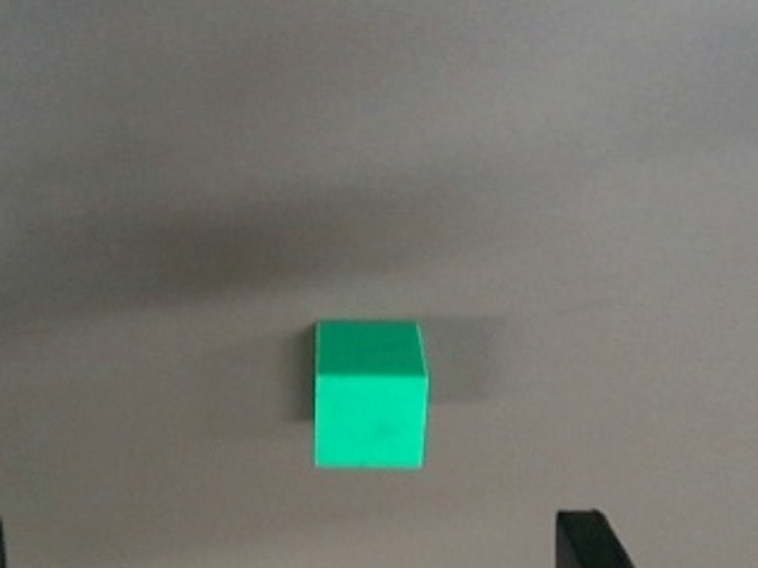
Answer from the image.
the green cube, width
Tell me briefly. Edge to edge, the green cube spans 36 millimetres.
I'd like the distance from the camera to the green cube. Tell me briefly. The distance between the lens and the green cube is 293 millimetres.
